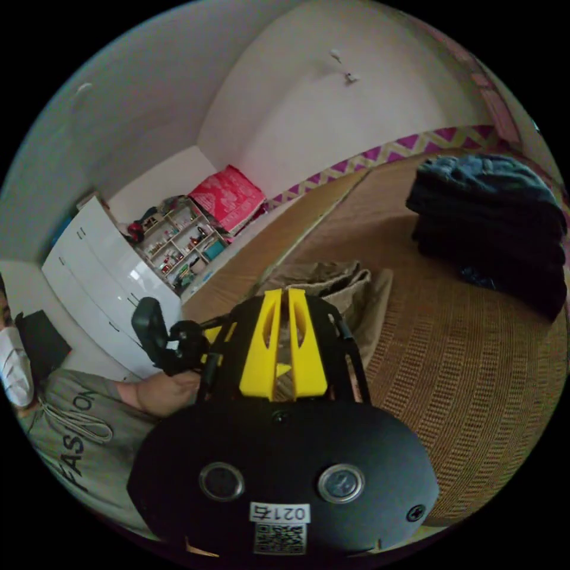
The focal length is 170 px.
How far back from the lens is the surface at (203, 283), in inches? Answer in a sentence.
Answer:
From the viewpoint of this photo, the surface at (203, 283) is 60.3 inches away.
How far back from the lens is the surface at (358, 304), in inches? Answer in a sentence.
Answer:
From the viewpoint of this photo, the surface at (358, 304) is 12.4 inches away.
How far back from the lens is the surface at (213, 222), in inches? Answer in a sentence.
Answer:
From the viewpoint of this photo, the surface at (213, 222) is 93.6 inches away.
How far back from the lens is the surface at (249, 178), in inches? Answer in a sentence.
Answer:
From the viewpoint of this photo, the surface at (249, 178) is 92.0 inches away.
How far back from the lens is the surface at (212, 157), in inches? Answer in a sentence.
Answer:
From the viewpoint of this photo, the surface at (212, 157) is 91.6 inches away.
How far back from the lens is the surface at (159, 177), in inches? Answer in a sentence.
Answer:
From the viewpoint of this photo, the surface at (159, 177) is 80.0 inches away.
